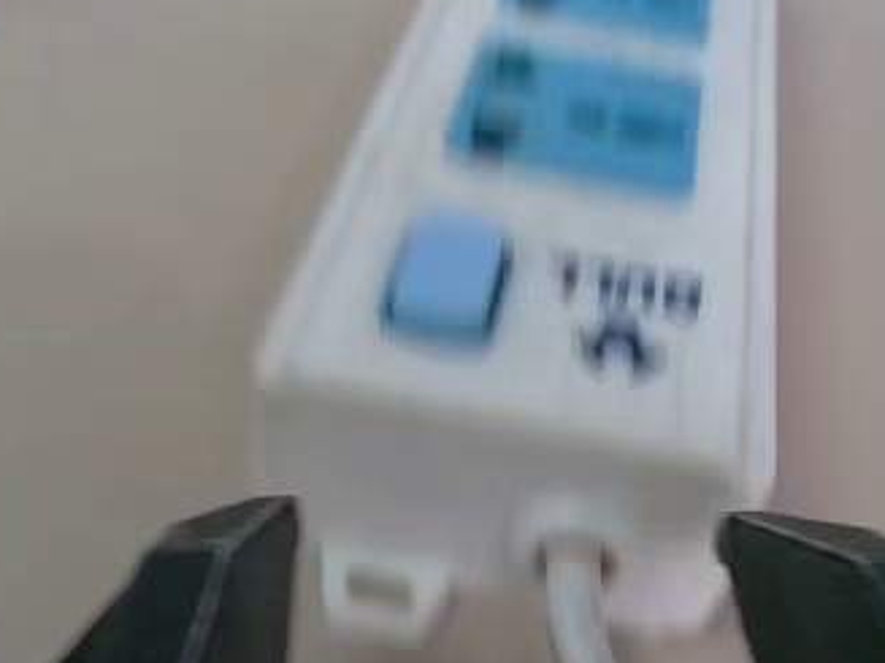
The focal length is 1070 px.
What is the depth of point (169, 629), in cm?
7.3
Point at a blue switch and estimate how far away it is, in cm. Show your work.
Pixel: (445, 282)
Opposite edges: (394, 264), (501, 294)
Apparent size = sqrt((501 - 394)**2 + (294 - 264)**2) = 111 px
Actual size ~ 1.3 cm
Depth = focal length * actual size / apparent size = 1070 * 1.3 / 111 = 12.5 cm
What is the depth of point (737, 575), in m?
0.112
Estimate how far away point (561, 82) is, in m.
0.162
